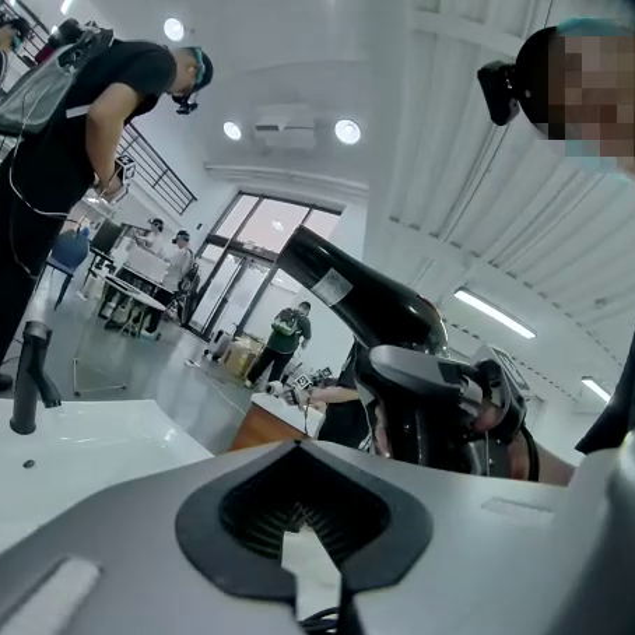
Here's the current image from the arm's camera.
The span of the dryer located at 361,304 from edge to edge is 62 millimeters.
